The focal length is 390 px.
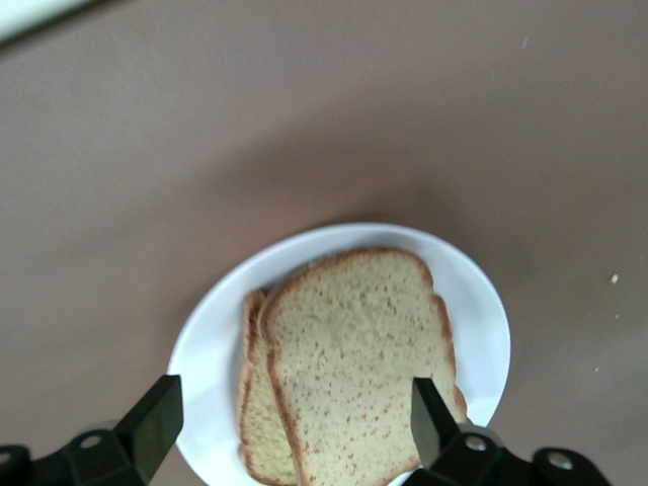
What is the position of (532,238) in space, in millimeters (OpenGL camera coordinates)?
(147, 4, -279)

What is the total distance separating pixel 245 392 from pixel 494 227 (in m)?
0.197

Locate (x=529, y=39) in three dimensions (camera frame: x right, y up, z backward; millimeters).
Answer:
(123, 125, -236)

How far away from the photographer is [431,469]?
3.59 inches

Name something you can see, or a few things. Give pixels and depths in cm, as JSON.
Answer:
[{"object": "plate", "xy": [475, 305], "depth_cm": 25.1}]

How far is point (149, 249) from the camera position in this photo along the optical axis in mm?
231

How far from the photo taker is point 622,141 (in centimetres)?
26.9

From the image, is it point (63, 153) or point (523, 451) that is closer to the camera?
point (63, 153)

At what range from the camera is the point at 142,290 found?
23.7 cm

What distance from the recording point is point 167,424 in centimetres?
13.5

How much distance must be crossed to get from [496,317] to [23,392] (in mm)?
303

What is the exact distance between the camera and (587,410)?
34.7 cm

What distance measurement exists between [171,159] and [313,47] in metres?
0.100

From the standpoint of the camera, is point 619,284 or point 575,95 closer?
point 575,95

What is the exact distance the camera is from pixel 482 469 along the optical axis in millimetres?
95

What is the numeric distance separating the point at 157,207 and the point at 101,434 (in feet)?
0.465

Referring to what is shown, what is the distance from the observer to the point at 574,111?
0.839 feet

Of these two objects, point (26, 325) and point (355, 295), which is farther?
point (26, 325)
